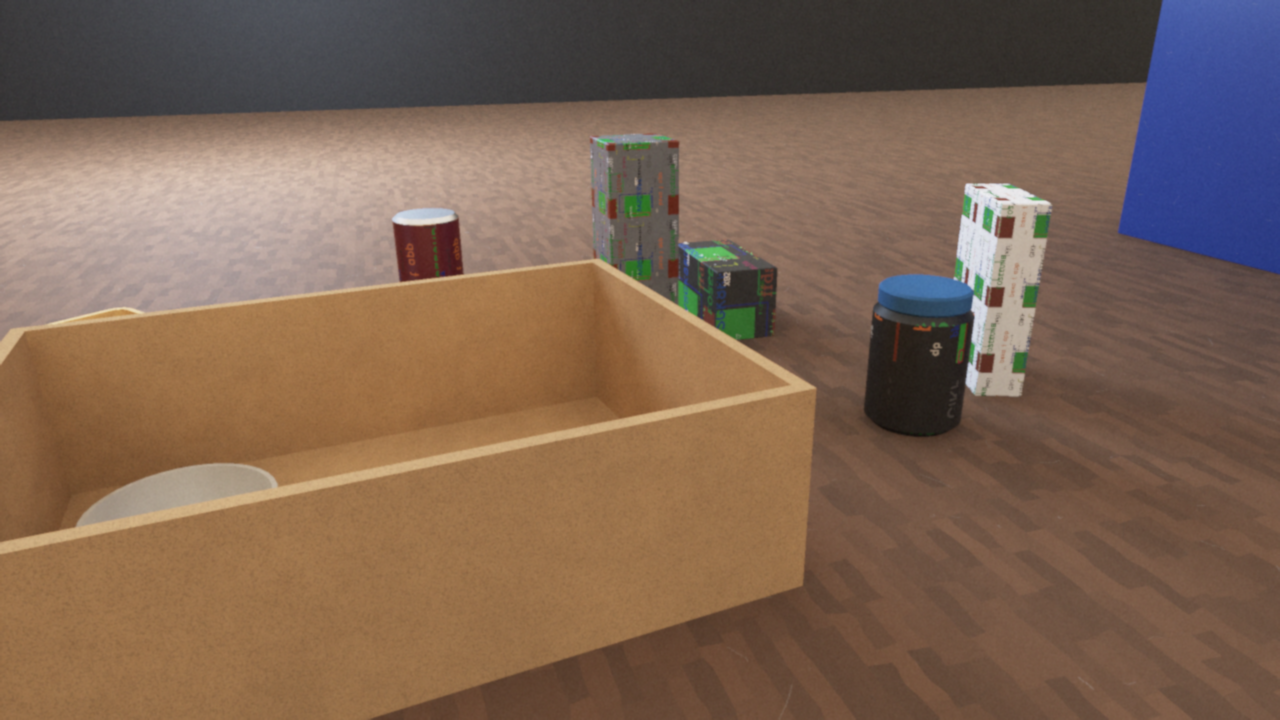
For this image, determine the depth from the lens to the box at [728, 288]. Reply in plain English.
I'd say 83.2 centimetres.

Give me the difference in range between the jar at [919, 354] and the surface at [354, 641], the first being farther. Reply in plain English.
Something like 24.9 centimetres.

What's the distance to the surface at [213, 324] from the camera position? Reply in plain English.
Looks like 57.4 centimetres.

